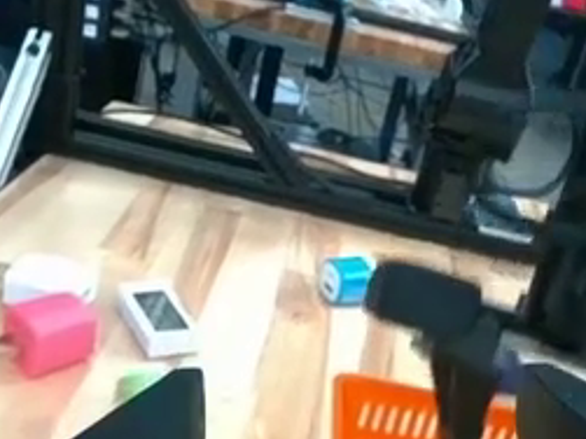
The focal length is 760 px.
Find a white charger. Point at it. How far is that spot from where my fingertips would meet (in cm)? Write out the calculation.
Where the fingertips would meet: at (380, 406), depth ~ 10.9 cm
White charger: at (43, 274), depth ~ 46.0 cm
Forward = object depth - fingertip depth = 46.0 - 10.9 = 35.1 cm
Right of the fingertips ~ -17.0 cm
Down from the fingertips ~ -2.0 cm
Straight-line distance = sqrt(forward**2 + right**2 + down**2) = sqrt(35.1**2 + (-17.0)**2 + (-2.0)**2) = 39.1 cm
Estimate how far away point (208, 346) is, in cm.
47.5
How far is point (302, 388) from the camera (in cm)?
45.7
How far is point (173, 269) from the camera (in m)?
0.55
